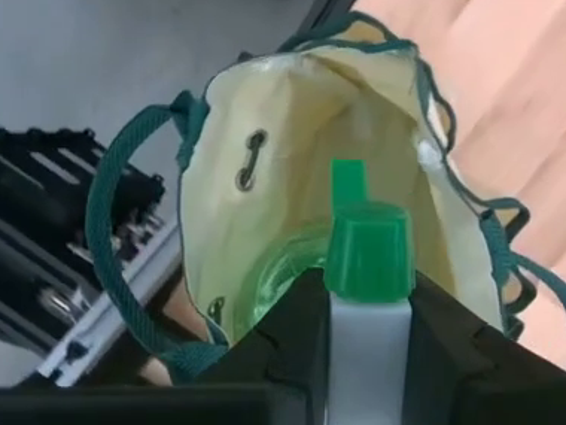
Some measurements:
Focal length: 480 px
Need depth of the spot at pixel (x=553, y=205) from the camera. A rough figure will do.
Its depth is about 29 cm.
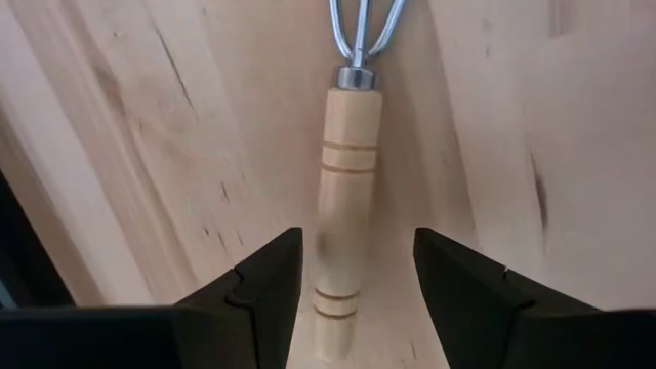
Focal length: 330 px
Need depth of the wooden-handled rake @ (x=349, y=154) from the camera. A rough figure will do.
Its depth is about 10 cm.
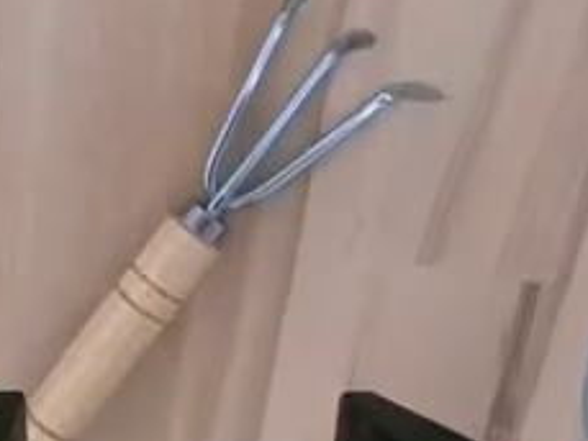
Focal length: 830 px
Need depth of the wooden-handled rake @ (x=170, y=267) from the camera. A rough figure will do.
Its depth is about 21 cm.
